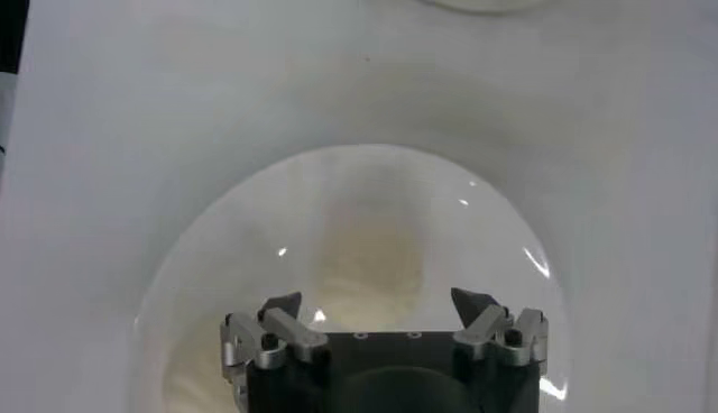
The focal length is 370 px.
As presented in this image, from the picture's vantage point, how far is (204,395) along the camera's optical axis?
0.24 m

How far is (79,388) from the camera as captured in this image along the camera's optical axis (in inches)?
9.29

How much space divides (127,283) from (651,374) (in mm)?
446

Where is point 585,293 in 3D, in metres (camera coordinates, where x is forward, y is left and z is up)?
(0.322, -0.196, -0.070)

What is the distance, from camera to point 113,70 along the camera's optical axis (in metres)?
0.24

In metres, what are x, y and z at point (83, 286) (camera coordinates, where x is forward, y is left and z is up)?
(0.237, 0.180, -0.048)

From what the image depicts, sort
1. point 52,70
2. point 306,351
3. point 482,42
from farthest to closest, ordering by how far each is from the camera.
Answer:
point 482,42 > point 52,70 > point 306,351

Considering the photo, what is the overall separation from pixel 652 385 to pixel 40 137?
1.731 feet

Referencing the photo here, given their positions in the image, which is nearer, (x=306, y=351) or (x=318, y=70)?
(x=306, y=351)

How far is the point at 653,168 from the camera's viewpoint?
34.0cm

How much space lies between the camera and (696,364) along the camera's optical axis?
351 millimetres

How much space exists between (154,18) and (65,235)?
0.508 ft

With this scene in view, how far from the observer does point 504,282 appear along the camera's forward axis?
0.29 meters

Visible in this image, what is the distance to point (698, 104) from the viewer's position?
13.89 inches

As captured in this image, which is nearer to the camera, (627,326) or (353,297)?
(353,297)

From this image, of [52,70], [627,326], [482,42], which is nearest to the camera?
[52,70]

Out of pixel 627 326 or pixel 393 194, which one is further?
pixel 627 326

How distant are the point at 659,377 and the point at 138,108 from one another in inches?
19.31

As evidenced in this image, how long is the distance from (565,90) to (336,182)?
22.3 centimetres

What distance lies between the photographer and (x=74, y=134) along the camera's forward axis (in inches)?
9.34

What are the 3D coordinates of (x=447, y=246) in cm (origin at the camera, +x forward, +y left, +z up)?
(28.6, -6.6, -2.5)

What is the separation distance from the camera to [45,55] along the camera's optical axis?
234mm

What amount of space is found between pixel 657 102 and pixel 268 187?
1.191 ft
